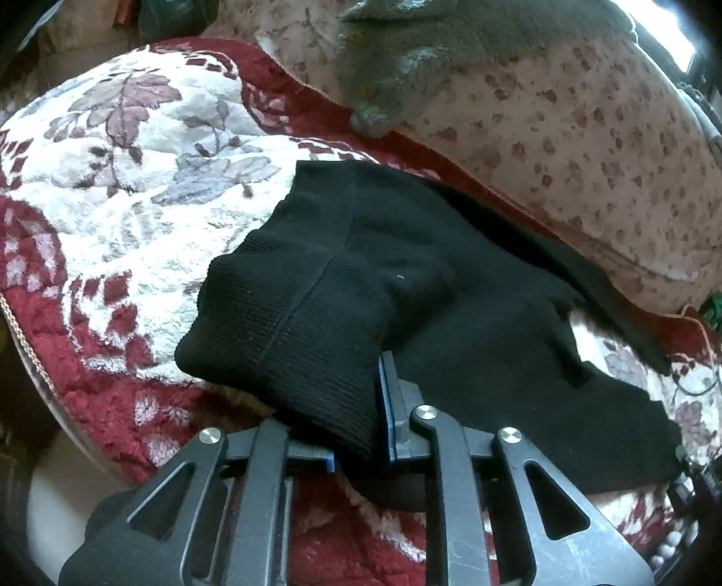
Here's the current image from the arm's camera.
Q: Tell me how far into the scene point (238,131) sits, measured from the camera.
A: 12 inches
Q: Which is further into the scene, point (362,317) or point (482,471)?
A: Point (362,317)
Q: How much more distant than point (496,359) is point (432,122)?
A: 8 inches
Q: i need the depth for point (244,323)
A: 4 inches
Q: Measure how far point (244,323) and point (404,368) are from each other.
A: 4 inches
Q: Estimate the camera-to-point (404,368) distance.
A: 6 inches
